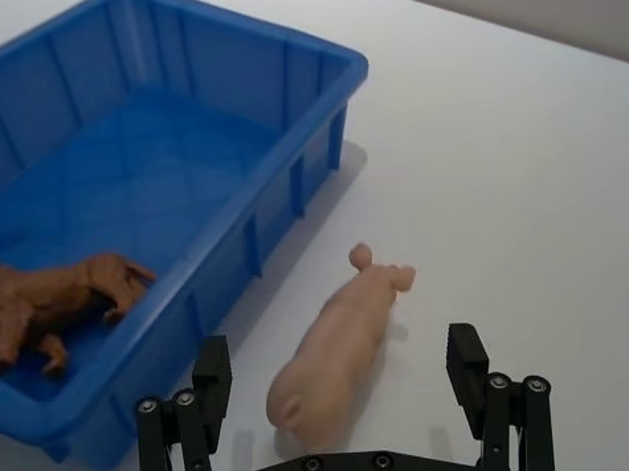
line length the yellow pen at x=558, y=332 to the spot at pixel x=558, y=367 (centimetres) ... not in this picture
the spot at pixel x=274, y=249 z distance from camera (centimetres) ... 28.6
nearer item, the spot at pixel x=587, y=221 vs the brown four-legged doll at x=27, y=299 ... brown four-legged doll at x=27, y=299
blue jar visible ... no
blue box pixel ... x=233, y=16
